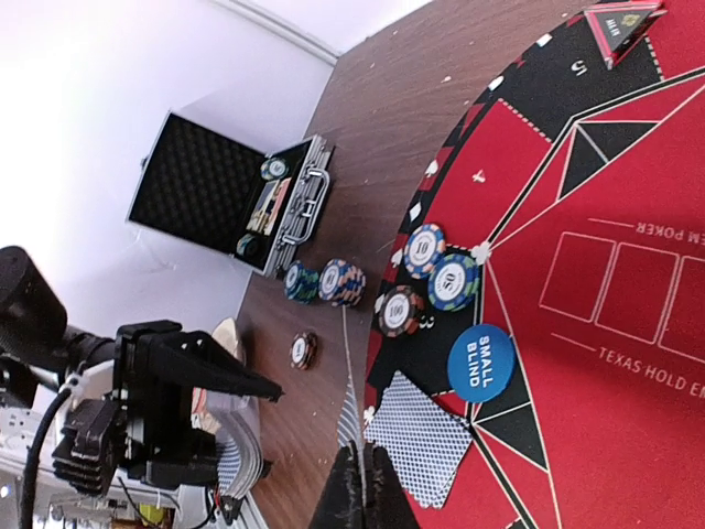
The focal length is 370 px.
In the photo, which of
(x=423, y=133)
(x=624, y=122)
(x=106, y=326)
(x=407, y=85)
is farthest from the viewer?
(x=106, y=326)

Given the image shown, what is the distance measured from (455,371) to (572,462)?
0.095 meters

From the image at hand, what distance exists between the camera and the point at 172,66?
559mm

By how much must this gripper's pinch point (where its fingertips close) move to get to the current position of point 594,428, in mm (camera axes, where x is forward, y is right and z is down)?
(53, 114, 27)

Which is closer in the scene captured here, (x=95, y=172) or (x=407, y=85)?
(x=407, y=85)

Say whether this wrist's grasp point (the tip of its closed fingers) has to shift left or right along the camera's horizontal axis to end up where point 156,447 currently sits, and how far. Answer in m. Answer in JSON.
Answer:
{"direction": "left", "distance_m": 0.134}

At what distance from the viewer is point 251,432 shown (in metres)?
0.173

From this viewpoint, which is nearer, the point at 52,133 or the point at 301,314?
the point at 301,314

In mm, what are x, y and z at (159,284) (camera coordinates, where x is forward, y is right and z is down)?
(615, -361, 43)

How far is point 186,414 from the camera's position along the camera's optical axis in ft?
0.779

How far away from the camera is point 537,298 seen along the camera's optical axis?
0.650 feet

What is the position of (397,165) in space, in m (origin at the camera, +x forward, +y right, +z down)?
(0.366, 0.039, -0.095)

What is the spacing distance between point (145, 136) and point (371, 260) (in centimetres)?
48.9

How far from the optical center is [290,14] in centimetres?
60.4

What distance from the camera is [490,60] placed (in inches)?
11.60

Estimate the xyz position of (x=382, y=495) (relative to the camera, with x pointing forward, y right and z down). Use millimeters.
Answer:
(66, 5, 48)

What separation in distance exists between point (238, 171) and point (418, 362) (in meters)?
0.523

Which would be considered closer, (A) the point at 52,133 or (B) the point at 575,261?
(B) the point at 575,261

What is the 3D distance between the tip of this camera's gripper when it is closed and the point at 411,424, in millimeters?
162

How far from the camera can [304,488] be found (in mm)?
318

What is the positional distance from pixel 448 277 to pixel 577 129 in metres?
0.134

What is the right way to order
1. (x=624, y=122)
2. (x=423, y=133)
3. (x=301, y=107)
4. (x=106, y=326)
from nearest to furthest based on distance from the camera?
(x=624, y=122), (x=423, y=133), (x=106, y=326), (x=301, y=107)

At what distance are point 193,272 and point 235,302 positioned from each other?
10.1 centimetres

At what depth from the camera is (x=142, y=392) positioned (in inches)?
7.33

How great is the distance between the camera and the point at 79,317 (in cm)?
53.7

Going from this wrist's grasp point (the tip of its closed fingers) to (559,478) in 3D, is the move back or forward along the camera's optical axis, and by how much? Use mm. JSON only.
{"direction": "forward", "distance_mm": 56}

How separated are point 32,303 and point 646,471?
1.111 feet
